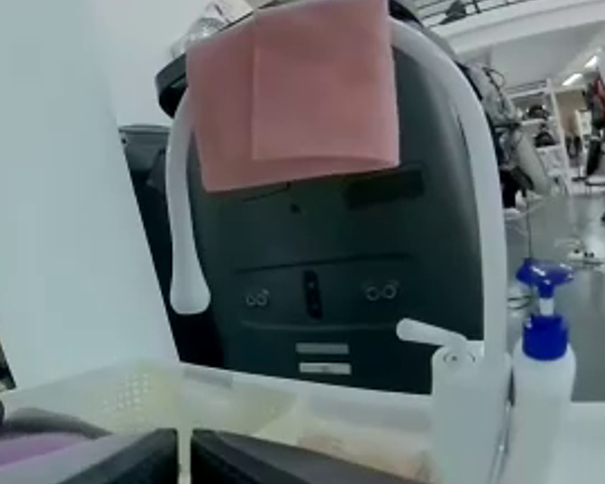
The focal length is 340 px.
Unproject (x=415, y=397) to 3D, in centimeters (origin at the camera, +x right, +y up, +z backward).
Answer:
(11.8, -14.9, -32.5)

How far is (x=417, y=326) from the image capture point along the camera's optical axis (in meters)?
0.192

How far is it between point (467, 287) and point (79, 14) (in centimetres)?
78.4

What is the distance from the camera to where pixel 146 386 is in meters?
0.364

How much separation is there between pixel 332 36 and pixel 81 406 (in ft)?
1.392

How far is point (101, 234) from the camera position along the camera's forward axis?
1.487 feet

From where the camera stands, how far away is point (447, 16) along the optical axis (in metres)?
4.711

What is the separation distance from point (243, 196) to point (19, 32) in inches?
18.56

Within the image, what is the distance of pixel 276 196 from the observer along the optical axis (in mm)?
588

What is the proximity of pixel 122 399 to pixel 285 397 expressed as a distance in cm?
22.2

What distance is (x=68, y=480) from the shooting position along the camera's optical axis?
50 mm

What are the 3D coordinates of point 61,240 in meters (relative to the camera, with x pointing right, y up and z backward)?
(-0.342, 0.007, -0.403)

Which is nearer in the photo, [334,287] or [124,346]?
[124,346]

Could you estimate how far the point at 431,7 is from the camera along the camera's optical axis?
4.748 m

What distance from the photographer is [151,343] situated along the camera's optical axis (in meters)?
0.504

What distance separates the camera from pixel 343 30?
0.176 m

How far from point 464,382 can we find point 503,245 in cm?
9.1

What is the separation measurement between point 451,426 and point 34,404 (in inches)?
15.45

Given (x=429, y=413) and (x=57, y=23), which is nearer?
(x=429, y=413)

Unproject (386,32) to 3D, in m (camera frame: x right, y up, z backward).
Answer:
(0.050, 0.111, -0.175)

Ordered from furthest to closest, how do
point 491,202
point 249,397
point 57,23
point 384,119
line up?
point 57,23 → point 249,397 → point 491,202 → point 384,119

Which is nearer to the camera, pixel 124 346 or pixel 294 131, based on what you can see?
pixel 294 131

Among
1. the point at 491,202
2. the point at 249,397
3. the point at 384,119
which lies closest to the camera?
the point at 384,119
